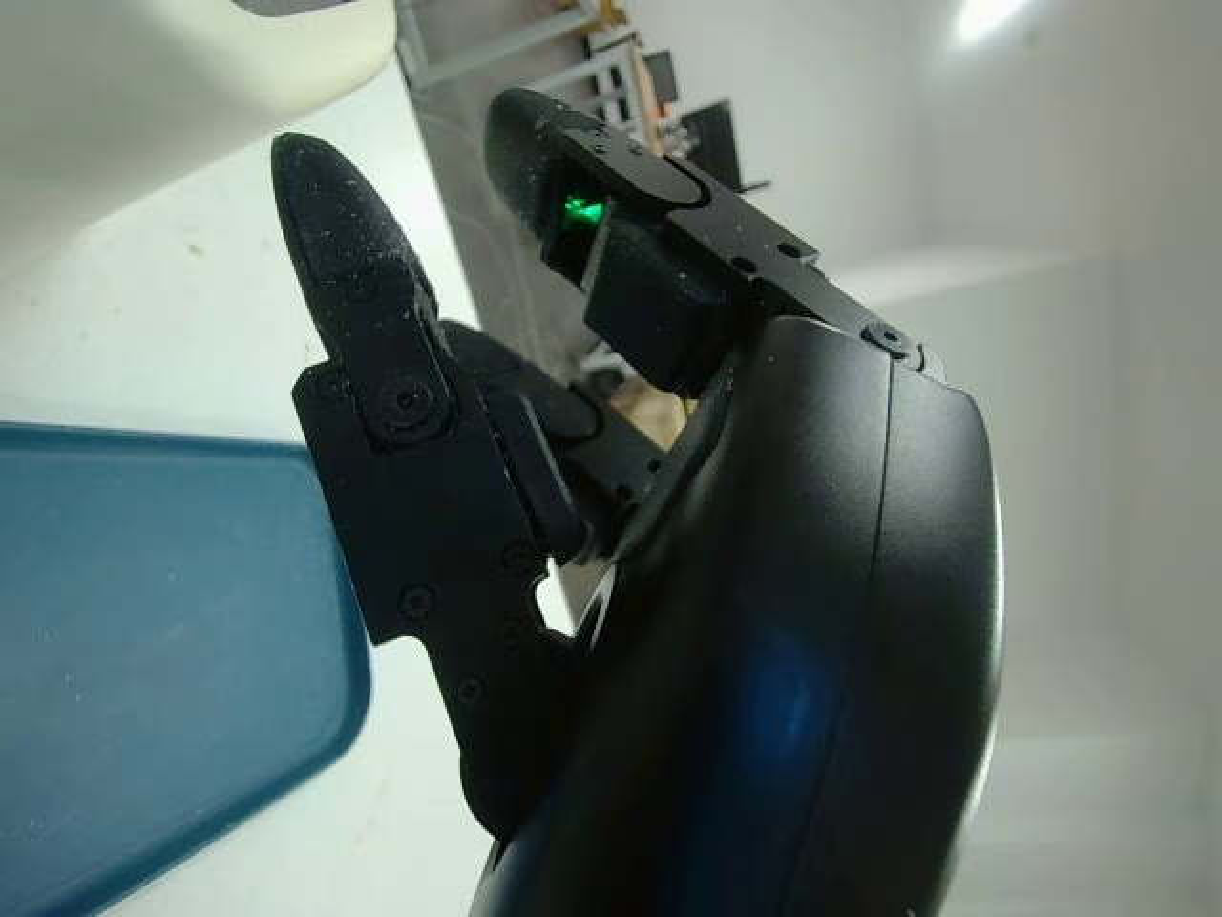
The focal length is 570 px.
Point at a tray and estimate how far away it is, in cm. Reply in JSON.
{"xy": [134, 650], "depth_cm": 22.2}
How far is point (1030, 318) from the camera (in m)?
2.852
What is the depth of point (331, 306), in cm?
7.8
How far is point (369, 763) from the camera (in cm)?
33.2
